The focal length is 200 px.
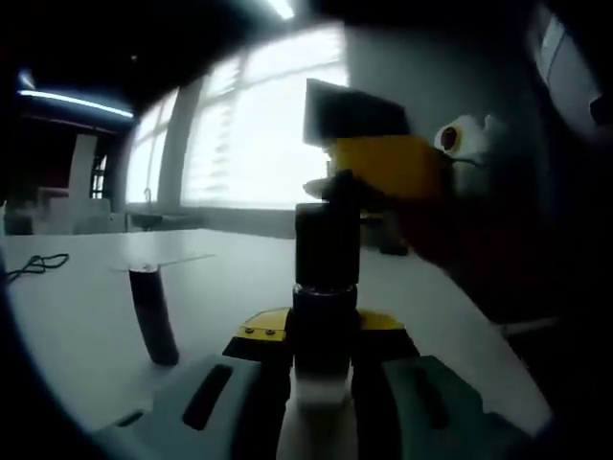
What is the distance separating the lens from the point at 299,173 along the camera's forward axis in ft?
4.377

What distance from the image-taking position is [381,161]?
91 mm

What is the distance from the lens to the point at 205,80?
176.1cm

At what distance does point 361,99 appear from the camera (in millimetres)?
936

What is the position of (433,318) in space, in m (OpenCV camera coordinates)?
(0.160, 0.125, 0.214)

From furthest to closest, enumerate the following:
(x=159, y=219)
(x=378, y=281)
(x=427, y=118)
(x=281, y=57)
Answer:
(x=159, y=219), (x=281, y=57), (x=427, y=118), (x=378, y=281)

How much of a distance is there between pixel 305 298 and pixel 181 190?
7.689 feet

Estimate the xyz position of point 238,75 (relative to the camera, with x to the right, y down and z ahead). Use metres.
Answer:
(-0.775, -1.537, 1.555)

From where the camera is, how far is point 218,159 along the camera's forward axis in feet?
5.359

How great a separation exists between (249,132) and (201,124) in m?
0.799

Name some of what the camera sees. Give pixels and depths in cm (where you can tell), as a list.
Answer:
- dark cosmetic bottle (326, 287): 9.3 cm
- black cable (34, 264)
- white table (87, 316)

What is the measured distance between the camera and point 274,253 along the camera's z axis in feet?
2.013

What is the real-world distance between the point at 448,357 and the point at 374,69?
1565mm

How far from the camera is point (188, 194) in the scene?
5.983 feet

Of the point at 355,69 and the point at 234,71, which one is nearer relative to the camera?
the point at 355,69

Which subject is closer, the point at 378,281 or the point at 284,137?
the point at 378,281

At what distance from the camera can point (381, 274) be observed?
17.81 inches

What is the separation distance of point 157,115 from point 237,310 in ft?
12.540
